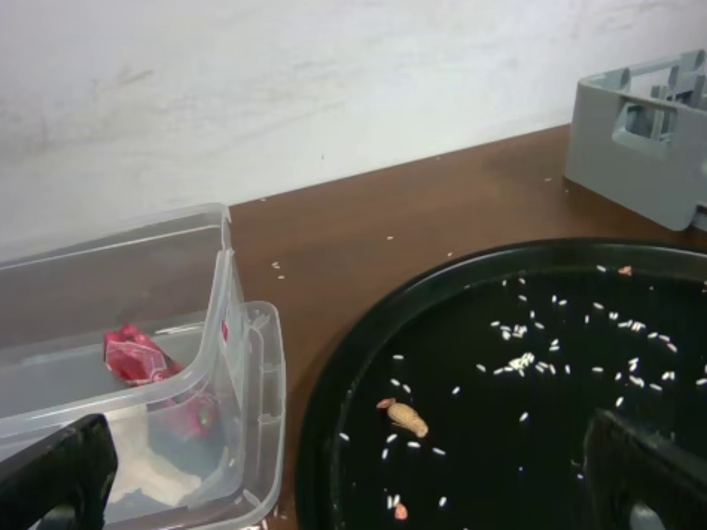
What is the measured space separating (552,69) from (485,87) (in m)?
0.099

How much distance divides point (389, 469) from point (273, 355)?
0.130 meters

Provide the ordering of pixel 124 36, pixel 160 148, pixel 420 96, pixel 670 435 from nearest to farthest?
1. pixel 670 435
2. pixel 124 36
3. pixel 160 148
4. pixel 420 96

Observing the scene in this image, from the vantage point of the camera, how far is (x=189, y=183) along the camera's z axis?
586 millimetres

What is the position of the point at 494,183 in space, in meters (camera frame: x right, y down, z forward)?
(0.161, -0.093, 0.553)

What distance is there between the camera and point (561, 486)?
238mm

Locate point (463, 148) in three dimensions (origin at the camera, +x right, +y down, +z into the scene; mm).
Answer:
(150, -159, 661)

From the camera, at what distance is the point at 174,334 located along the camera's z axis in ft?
1.274

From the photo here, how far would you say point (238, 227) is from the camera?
1.816ft

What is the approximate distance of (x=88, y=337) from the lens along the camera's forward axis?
39.5cm

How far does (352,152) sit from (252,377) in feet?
1.207

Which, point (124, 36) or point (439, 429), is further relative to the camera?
point (124, 36)

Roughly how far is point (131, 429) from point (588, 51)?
695 millimetres

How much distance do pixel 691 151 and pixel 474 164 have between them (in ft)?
0.829

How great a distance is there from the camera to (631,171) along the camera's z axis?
45.1 centimetres

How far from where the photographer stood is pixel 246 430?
29.3cm

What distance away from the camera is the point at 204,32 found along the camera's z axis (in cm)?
51.3

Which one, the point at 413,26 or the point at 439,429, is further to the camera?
the point at 413,26

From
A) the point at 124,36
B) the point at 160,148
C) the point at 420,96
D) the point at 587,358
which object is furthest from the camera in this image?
the point at 420,96

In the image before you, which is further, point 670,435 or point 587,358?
point 587,358

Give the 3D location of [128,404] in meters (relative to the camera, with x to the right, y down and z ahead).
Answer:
(-0.091, 0.056, 0.195)

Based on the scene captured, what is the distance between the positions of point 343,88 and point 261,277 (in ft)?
0.876

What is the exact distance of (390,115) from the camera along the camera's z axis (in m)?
0.611
